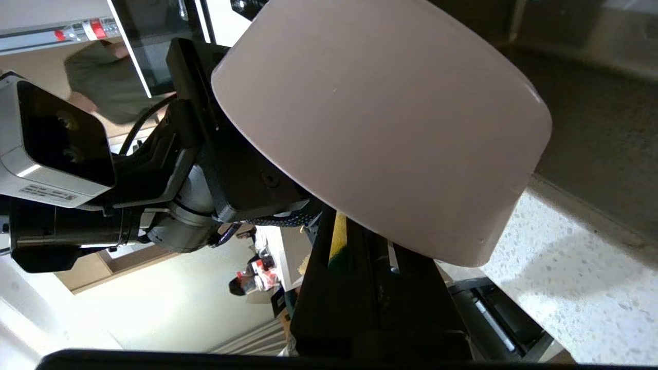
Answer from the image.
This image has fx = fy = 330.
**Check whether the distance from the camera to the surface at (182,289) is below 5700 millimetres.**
Yes

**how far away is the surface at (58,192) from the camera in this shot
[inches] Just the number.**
5.7

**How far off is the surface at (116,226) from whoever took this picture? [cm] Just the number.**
21.2

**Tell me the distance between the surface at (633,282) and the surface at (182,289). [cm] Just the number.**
430.0

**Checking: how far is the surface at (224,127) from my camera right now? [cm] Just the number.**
18.2

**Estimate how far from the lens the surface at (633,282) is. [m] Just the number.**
0.177

